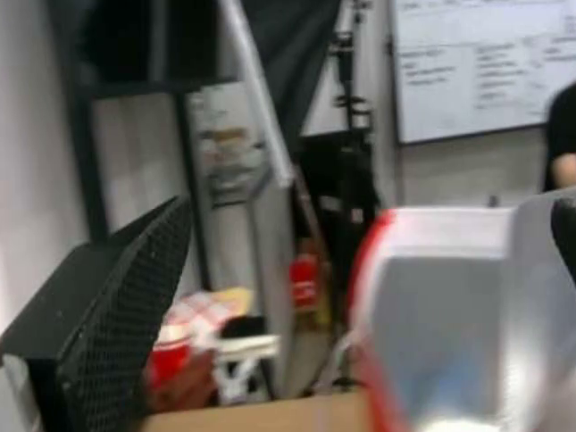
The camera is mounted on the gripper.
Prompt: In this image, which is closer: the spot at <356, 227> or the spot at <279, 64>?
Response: The spot at <279, 64>

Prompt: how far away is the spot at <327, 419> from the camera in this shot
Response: 68 centimetres

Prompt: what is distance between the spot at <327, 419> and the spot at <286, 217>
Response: 186 centimetres

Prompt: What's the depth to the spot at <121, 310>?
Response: 10 centimetres

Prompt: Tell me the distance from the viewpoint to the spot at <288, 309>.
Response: 236 centimetres

